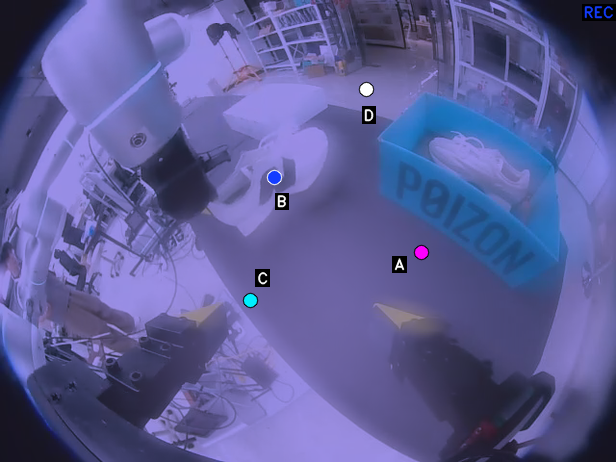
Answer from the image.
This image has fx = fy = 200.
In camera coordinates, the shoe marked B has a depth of 37.1 cm.
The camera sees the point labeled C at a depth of 42.2 cm.
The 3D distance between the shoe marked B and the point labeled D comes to 269.2 cm.
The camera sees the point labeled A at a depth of 35.3 cm.
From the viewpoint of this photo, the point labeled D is 212.6 cm away.
